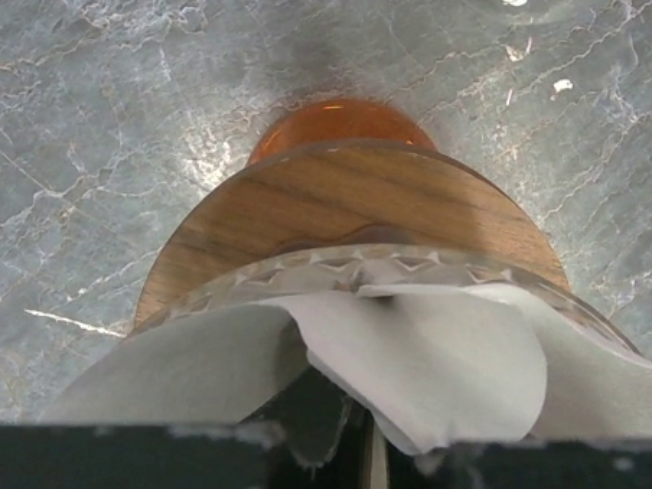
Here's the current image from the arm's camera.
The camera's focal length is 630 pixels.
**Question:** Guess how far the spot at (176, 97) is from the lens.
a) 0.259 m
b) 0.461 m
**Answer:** a)

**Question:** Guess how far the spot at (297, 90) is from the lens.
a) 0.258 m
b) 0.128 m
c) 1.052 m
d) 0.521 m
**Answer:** a)

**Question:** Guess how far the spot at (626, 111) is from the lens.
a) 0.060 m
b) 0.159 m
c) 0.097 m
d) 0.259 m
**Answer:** d)

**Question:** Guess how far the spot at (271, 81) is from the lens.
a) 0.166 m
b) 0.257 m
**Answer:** b)

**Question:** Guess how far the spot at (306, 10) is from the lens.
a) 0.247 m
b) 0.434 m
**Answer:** a)

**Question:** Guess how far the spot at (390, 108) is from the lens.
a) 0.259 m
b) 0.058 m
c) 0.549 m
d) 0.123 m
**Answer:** a)

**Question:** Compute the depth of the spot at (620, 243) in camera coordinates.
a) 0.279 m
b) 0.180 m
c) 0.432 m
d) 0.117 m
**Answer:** a)

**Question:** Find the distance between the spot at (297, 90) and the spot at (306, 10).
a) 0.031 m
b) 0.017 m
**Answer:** a)

